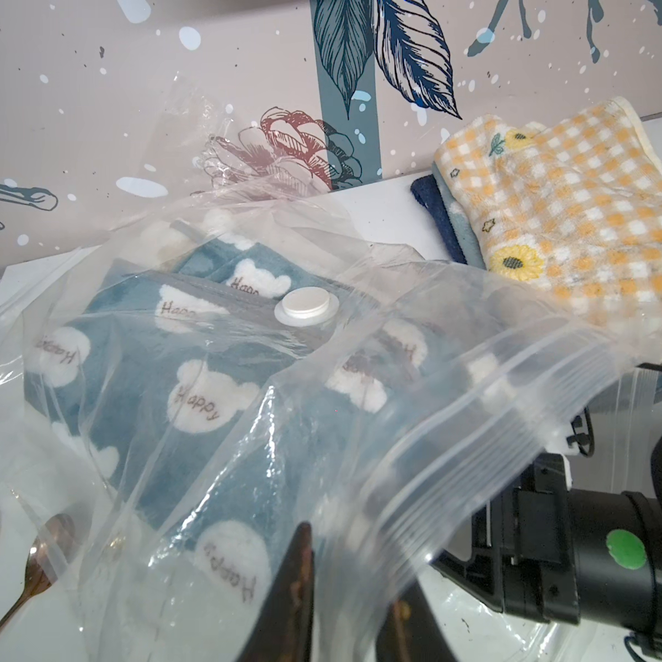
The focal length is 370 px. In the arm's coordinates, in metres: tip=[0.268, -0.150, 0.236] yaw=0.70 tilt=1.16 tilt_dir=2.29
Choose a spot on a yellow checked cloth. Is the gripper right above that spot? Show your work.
Yellow checked cloth: at (582, 224)
Going straight down, the gripper lands at: (357, 608)
Error right in the image ≈ 0.225 m
Error up in the image ≈ 0.270 m
Image right, in the arm's axes = (cos(yaw), sin(yaw)) = (cos(0.70), sin(0.70)) = (0.765, 0.644)
Image up, in the arm's axes = (-sin(yaw), cos(yaw)) = (-0.644, 0.765)
Move = error right × image right + error up × image up = 0.225 × (0.765, 0.644) + 0.270 × (-0.644, 0.765) = (-0.002, 0.351) m
Target = tip + move = (0.268, -0.150) + (-0.002, 0.351) = (0.266, 0.201) m
Distance to move = √((-0.002)² + 0.351²) = 0.351 m
Lined up (within 0.02 m)? 0.351 ≥ 0.02, so no
